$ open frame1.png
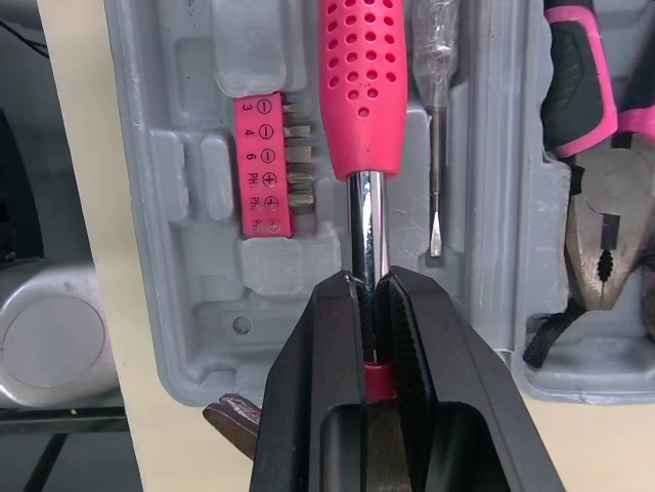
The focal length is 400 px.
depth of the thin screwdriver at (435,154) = 13.5 cm.
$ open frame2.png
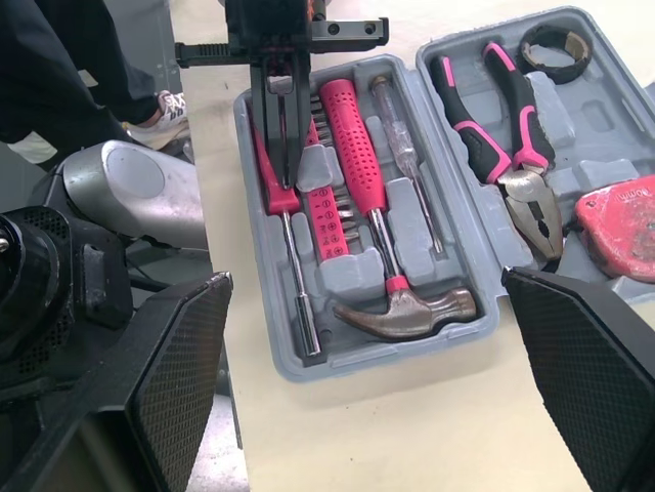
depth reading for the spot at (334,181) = 25.0 cm.
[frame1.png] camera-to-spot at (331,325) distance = 7.0 cm.
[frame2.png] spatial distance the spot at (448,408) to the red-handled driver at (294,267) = 11.3 cm.
